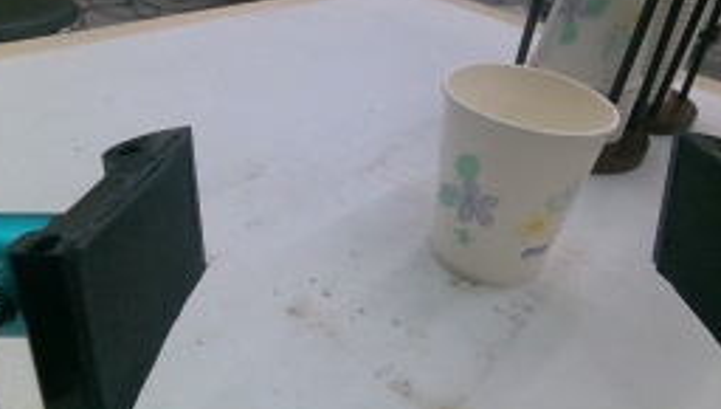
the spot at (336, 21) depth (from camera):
57 centimeters
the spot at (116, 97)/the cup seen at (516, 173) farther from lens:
The spot at (116, 97)
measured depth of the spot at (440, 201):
27 centimeters
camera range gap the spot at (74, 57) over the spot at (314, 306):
17 centimeters
